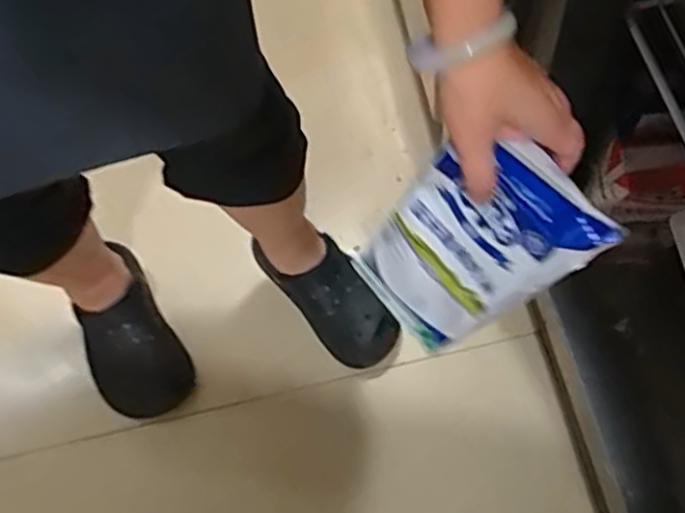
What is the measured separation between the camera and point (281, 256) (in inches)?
34.38

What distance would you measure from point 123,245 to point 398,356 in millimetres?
422

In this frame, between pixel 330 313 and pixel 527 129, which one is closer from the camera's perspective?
pixel 527 129

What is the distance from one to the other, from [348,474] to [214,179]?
43.2 cm

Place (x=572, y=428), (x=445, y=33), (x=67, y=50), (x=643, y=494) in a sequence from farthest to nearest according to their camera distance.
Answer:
1. (x=572, y=428)
2. (x=643, y=494)
3. (x=67, y=50)
4. (x=445, y=33)

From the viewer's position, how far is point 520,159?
412mm

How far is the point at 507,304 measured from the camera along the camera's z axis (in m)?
0.462

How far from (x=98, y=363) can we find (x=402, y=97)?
592mm

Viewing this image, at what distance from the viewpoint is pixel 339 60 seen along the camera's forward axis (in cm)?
114.9

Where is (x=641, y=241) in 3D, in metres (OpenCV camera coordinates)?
(0.333, -0.016, 0.739)

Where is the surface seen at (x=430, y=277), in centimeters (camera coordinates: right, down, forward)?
(6.4, 1.5, 49.5)

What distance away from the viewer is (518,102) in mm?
385

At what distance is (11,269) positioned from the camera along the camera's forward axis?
788mm

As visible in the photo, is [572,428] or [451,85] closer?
[451,85]

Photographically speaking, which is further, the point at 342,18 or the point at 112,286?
the point at 342,18

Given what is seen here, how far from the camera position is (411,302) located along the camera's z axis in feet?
1.721

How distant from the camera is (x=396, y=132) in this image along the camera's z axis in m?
1.115

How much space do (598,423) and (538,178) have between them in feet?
1.248

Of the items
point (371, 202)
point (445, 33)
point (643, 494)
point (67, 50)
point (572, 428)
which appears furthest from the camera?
point (371, 202)

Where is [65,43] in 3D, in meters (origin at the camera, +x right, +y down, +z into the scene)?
(-0.172, -0.135, 0.462)

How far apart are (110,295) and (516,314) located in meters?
0.535

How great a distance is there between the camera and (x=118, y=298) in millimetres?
950

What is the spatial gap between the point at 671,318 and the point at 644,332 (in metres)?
0.035
